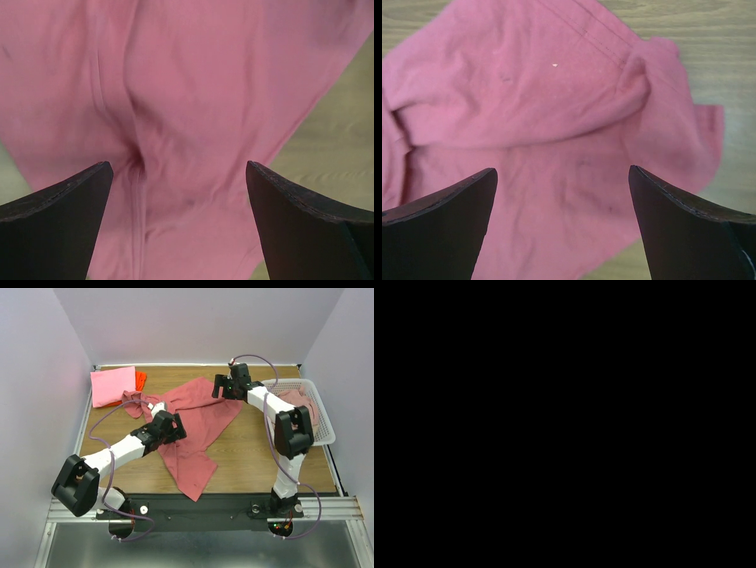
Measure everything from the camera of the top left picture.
From the viewpoint of this photo, the cloth seen at <186, 91> is 243 mm away.
The surface at <64, 141> lies at roughly 205 mm from the camera.
In this image, the surface at <255, 129> is behind the surface at <94, 230> by roughly 157 mm.
